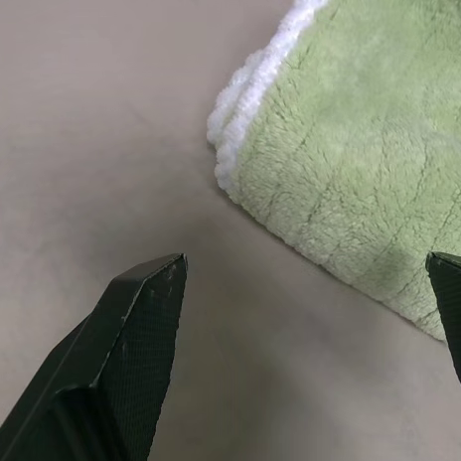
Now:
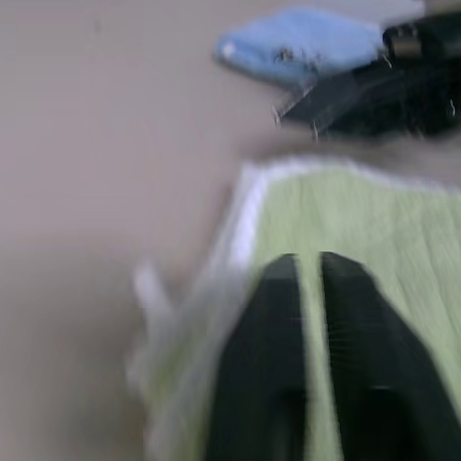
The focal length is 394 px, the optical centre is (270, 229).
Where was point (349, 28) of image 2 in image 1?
out of view
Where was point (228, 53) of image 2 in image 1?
out of view
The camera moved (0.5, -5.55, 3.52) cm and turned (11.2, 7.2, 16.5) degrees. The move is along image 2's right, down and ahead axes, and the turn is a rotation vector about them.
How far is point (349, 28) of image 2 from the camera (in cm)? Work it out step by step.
Match in image 1: out of view, so can't triangulate
Depth by eye ≈ 38.1 cm
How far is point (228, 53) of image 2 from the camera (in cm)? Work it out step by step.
Match in image 1: out of view, so can't triangulate
Depth by eye ≈ 33.7 cm
